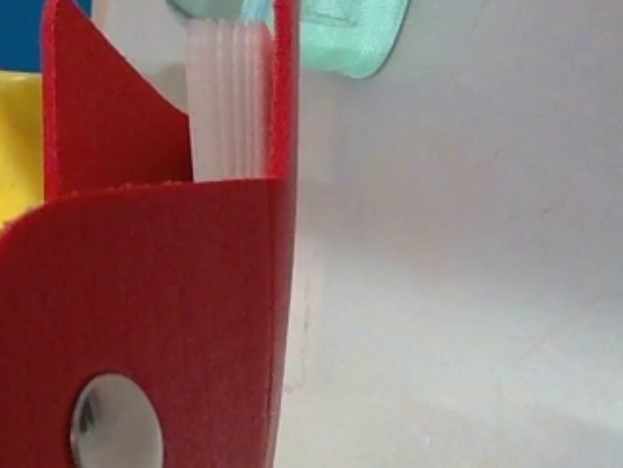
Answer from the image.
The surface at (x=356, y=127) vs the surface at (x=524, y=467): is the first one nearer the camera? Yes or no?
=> no
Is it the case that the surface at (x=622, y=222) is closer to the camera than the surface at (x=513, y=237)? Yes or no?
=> yes
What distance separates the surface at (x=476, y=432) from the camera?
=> 34.1 centimetres
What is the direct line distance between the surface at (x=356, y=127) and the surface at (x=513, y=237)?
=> 16.8 centimetres
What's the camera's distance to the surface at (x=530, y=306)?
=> 31.8 centimetres
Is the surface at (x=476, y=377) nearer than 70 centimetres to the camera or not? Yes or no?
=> yes
